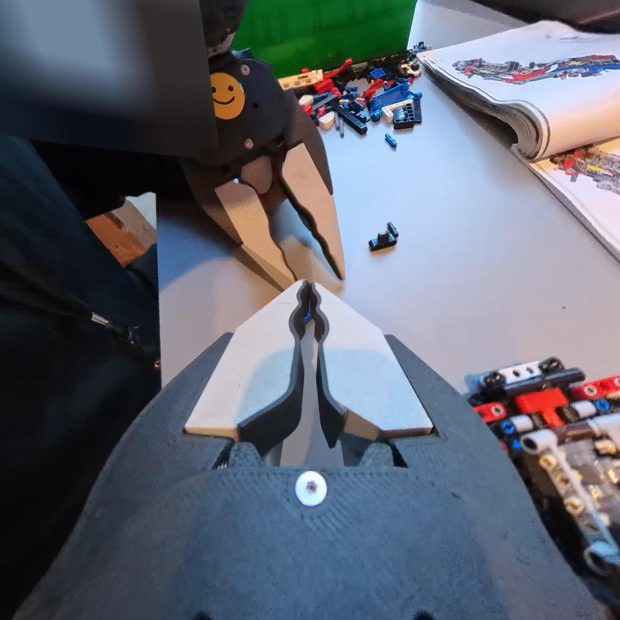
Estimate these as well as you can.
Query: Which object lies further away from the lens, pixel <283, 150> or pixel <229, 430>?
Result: pixel <283, 150>
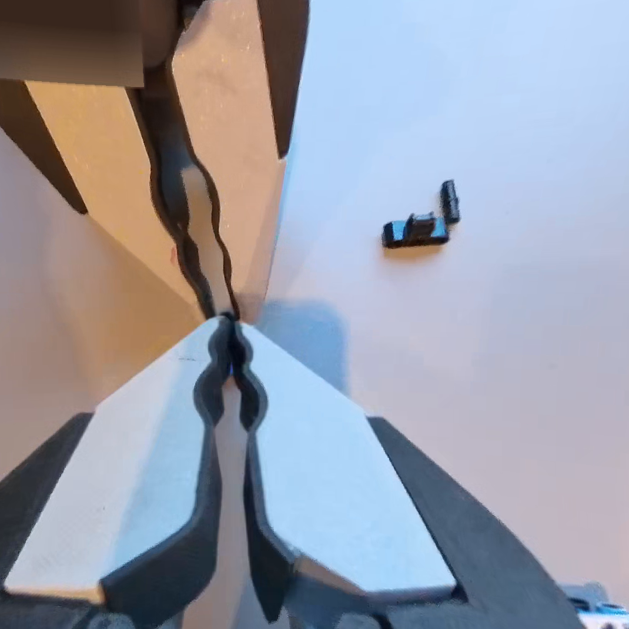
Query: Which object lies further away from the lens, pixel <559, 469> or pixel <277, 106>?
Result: pixel <559, 469>
